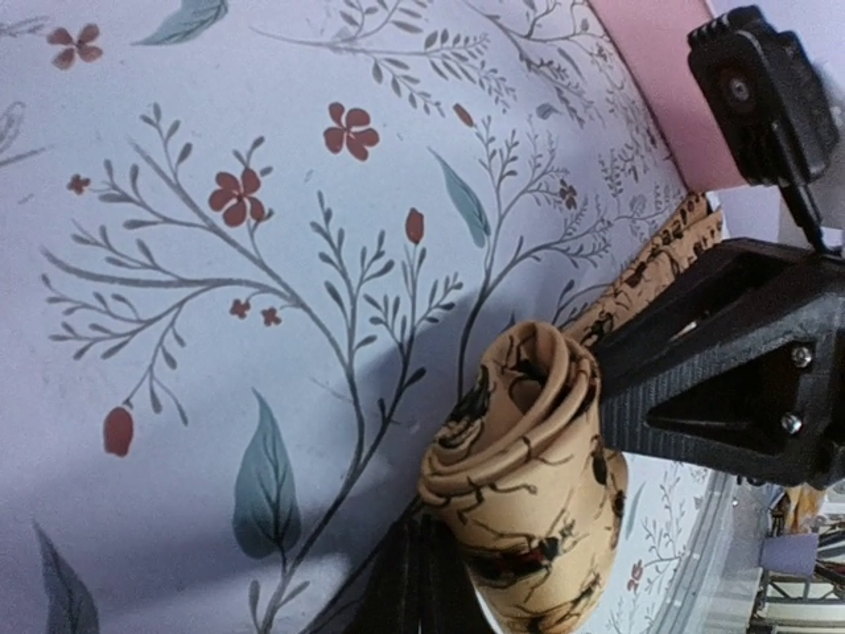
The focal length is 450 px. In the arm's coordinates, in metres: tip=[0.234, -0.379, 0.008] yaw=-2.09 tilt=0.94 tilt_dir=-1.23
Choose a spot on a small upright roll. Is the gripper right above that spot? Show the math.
Small upright roll: pixel (528, 464)
Spot straight below the gripper: (420, 538)
Error right in the picture ≈ 0.002 m
Error up in the picture ≈ 0.019 m
Picture right, in the arm's axes = (cos(yaw), sin(yaw)) = (cos(-2.09), sin(-2.09)) = (-0.496, -0.868)
Picture up, in the arm's axes = (-sin(yaw), cos(yaw)) = (0.868, -0.496)
Move = error right * picture right + error up * picture up = 0.002 * (-0.496, -0.868) + 0.019 * (0.868, -0.496) = (0.015, -0.011) m
New position = tip + move = (0.234, -0.379) + (0.015, -0.011) = (0.249, -0.390) m
Length of the move = sqrt(0.015^2 + (-0.011)^2) = 0.019 m
Lined up (within 0.02 m)? 0.019 < 0.02, so yes
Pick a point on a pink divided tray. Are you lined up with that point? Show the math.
Pink divided tray: pixel (660, 93)
Spot straight below the gripper: (420, 538)
Error right in the picture ≈ 0.236 m
Error up in the picture ≈ 0.256 m
Picture right, in the arm's axes = (cos(yaw), sin(yaw)) = (cos(-2.09), sin(-2.09)) = (-0.496, -0.868)
Picture up, in the arm's axes = (-sin(yaw), cos(yaw)) = (0.868, -0.496)
Move = error right * picture right + error up * picture up = 0.236 * (-0.496, -0.868) + 0.256 * (0.868, -0.496) = (0.105, -0.332) m
New position = tip + move = (0.234, -0.379) + (0.105, -0.332) = (0.339, -0.711) m
Length of the move = sqrt(0.105^2 + (-0.332)^2) = 0.348 m
Lined up (within 0.02 m)? 0.348 >= 0.02, so no
